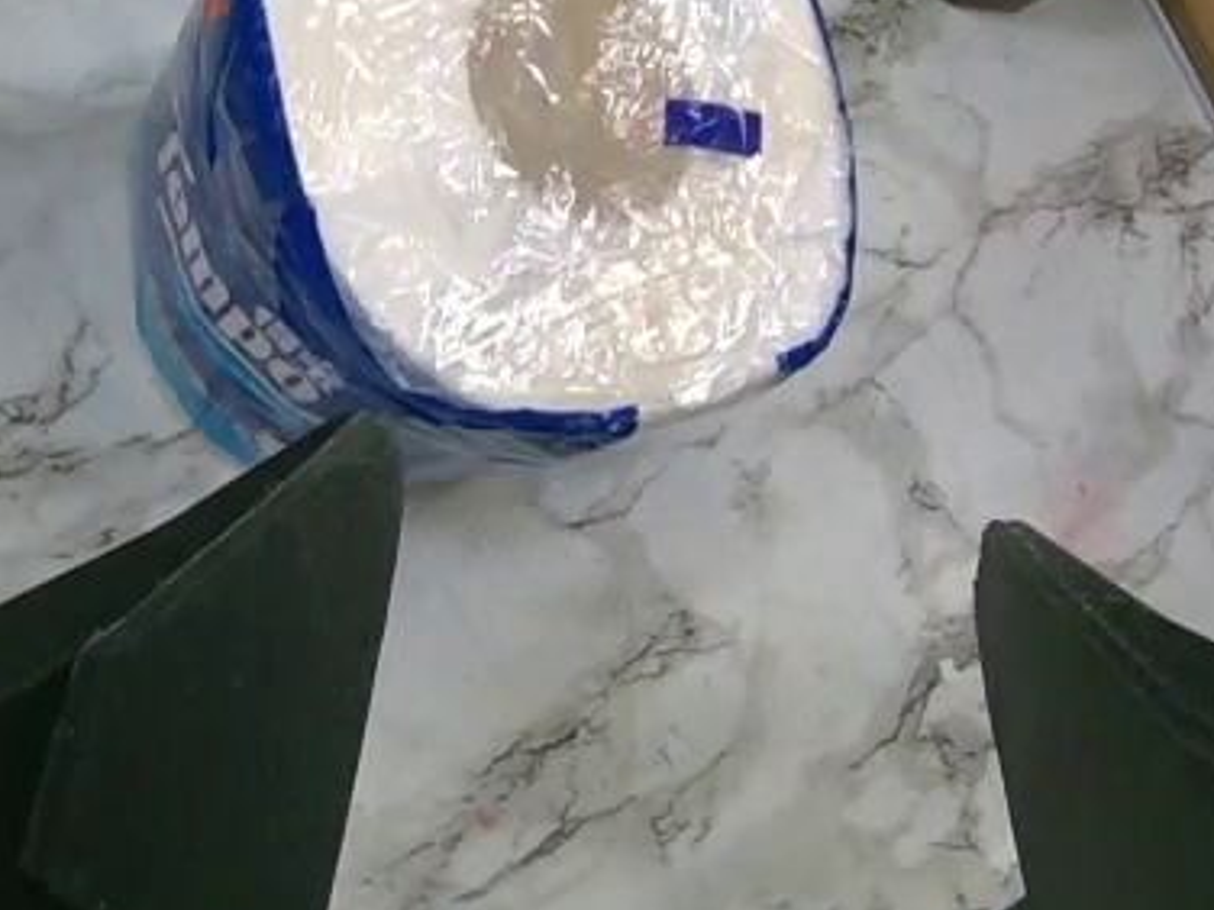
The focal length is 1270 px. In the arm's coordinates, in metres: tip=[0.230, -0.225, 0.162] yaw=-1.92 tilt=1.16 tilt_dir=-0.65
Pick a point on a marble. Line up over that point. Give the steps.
Marble: at (679, 795)
Going straight down, the gripper lands at: (316, 589)
Gap right in the image: about 0.092 m
Gap up in the image: about -0.048 m
Image right, in the arm's axes = (cos(yaw), sin(yaw)) = (cos(-1.92), sin(-1.92)) = (-0.342, -0.940)
Image up, in the arm's axes = (-sin(yaw), cos(yaw)) = (0.940, -0.342)
Move = gap right * image right + gap up * image up = 0.092 * (-0.342, -0.940) + (-0.048) * (0.940, -0.342) = (-0.077, -0.070) m
New position = tip + move = (0.230, -0.225) + (-0.077, -0.070) = (0.153, -0.295) m
Length of the move = sqrt((-0.077)^2 + (-0.070)^2) = 0.104 m
Already lined up (within 0.02 m)? 0.104 >= 0.02, so no
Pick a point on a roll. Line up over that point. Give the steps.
Roll: at (502, 175)
Going straight down, the gripper lands at: (316, 589)
Gap right in the image: about -0.009 m (measured in the arm's xy plane; from this camera angle, the point appears right of the landing spot)
Gap up in the image: about 0.055 m
Image right, in the arm's axes = (cos(yaw), sin(yaw)) = (cos(-1.92), sin(-1.92)) = (-0.342, -0.940)
Image up, in the arm's axes = (-sin(yaw), cos(yaw)) = (0.940, -0.342)
Move = gap right * image right + gap up * image up = -0.009 * (-0.342, -0.940) + 0.055 * (0.940, -0.342) = (0.055, -0.010) m
New position = tip + move = (0.230, -0.225) + (0.055, -0.010) = (0.285, -0.235) m
Length of the move = sqrt(0.055^2 + (-0.010)^2) = 0.056 m
Already lined up (within 0.02 m)? 0.056 >= 0.02, so no
